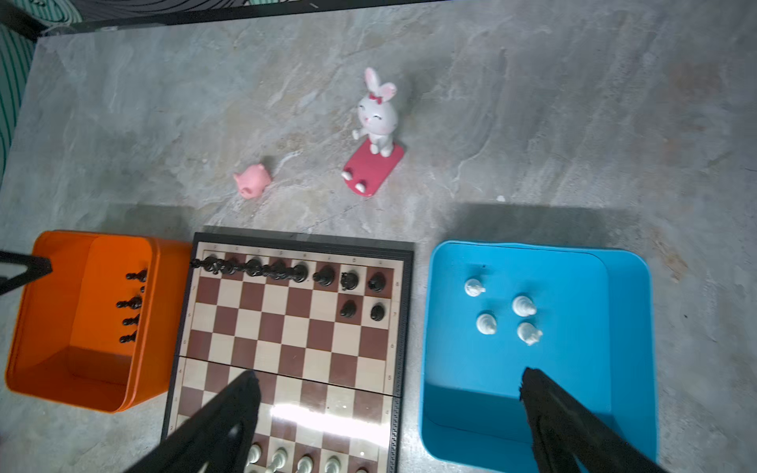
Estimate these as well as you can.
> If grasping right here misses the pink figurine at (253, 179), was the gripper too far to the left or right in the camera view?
right
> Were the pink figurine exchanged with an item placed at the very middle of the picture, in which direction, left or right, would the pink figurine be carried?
right
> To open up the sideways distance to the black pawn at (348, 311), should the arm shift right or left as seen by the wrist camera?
right
